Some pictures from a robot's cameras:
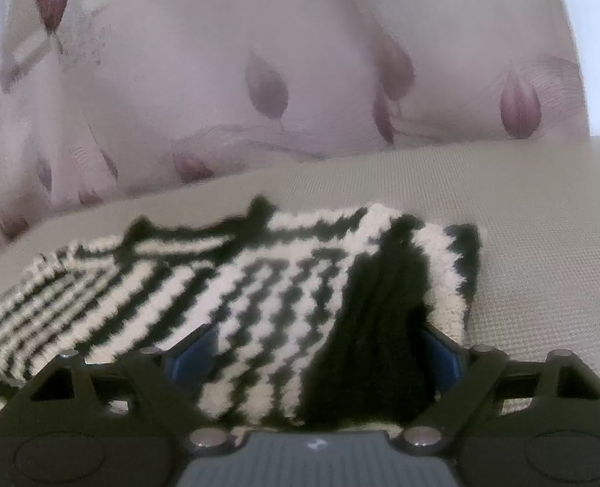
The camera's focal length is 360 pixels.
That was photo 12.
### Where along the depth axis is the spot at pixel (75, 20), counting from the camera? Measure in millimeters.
339 mm

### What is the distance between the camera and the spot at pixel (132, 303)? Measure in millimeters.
226 mm

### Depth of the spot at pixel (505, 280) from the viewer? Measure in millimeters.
187 mm

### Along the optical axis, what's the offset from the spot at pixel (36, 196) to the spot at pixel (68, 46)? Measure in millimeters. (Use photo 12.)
-266 mm

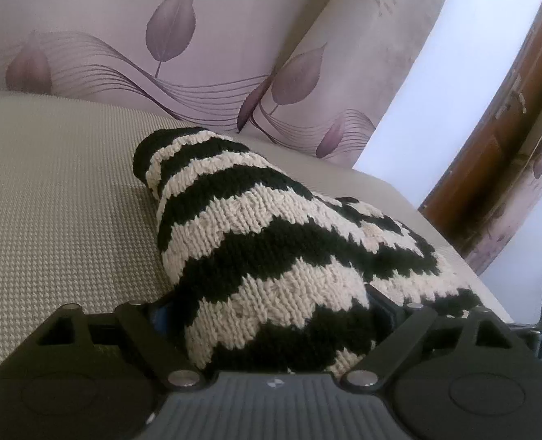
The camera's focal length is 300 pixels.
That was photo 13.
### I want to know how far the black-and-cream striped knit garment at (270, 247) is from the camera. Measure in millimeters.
103 mm

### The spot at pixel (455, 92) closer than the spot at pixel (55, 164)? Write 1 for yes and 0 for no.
0

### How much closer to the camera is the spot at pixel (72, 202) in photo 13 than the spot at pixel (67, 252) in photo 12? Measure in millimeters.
234 mm

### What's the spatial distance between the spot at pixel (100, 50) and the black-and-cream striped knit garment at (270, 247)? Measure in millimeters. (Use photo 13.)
280 mm

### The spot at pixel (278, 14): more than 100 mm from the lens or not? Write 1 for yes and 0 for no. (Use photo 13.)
1

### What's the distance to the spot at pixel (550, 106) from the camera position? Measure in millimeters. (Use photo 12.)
326 mm

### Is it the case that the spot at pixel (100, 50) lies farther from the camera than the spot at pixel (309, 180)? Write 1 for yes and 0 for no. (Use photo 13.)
0

